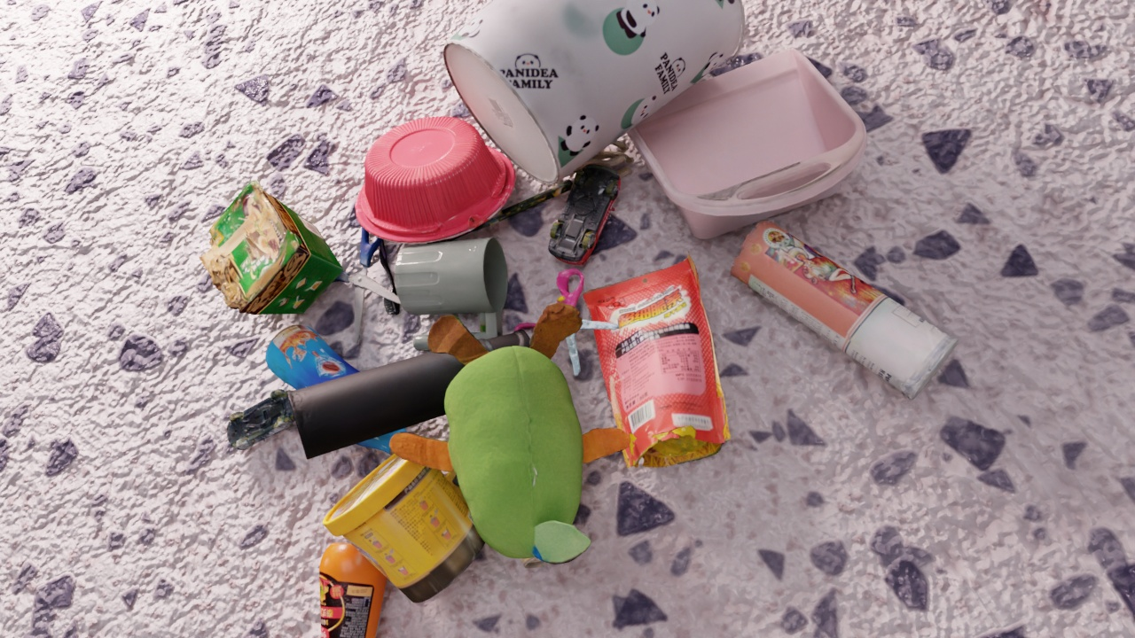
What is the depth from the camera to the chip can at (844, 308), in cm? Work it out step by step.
Opposite edges: (742, 244), (936, 373)
Real size parallel to the image plane ≈ 22.9 cm
Apparent size = √((936 − 742)² + (373 − 244)²) = 233 px
Focal length ≈ 810 px
Depth = focal length × real size / apparent size = 810 × 22.9 / 233 = 79.6 cm
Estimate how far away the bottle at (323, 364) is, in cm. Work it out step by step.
Opposite edges: (273, 336), (393, 434)
Real size parallel to the image plane ≈ 16.6 cm
Apparent size = √((393 − 273)² + (434 − 336)²) = 155 px
Depth = focal length × real size / apparent size = 810 × 16.6 / 155 = 86.7 cm
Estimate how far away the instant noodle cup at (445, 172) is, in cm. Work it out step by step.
Opposite edges: (363, 180), (515, 179)
Real size parallel to the image plane ≈ 17.4 cm
Apparent size = √((515 − 363)² + (180 − 179)²) = 152 px
Depth = focal length × real size / apparent size = 810 × 17.4 / 152 = 92.7 cm
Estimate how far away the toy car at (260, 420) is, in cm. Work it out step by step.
Opposite edges: (227, 437), (292, 405)
Real size parallel to the image plane ≈ 8.1 cm
Apparent size = √((292 − 227)² + (437 − 405)²) = 72 px
Depth = focal length × real size / apparent size = 810 × 8.1 / 72 = 91.1 cm
